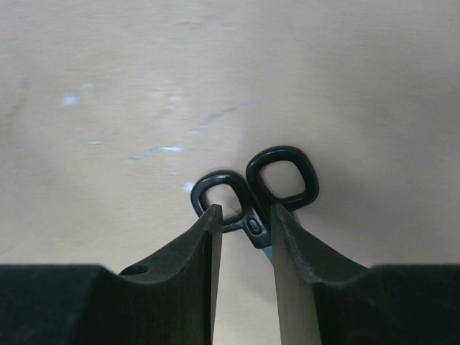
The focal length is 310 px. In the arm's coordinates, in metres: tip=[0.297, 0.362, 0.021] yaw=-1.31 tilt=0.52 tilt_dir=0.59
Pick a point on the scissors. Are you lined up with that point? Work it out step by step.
Scissors: at (255, 195)
Spot straight below the gripper: (248, 203)
Gap right in the image ≈ 0.003 m
Gap up in the image ≈ 0.003 m
Image right, in the arm's axes = (cos(yaw), sin(yaw)) = (cos(-1.31), sin(-1.31)) = (0.258, -0.966)
Image up, in the arm's axes = (-sin(yaw), cos(yaw)) = (0.966, 0.258)
Move = gap right × image right + gap up × image up = 0.003 × (0.258, -0.966) + 0.003 × (0.966, 0.258) = (0.004, -0.002) m
Target = tip + move = (0.297, 0.362) + (0.004, -0.002) = (0.301, 0.360) m
Distance to move = √(0.004² + (-0.002)²) = 0.004 m
Lined up (within 0.02 m)? 0.004 < 0.02, so yes
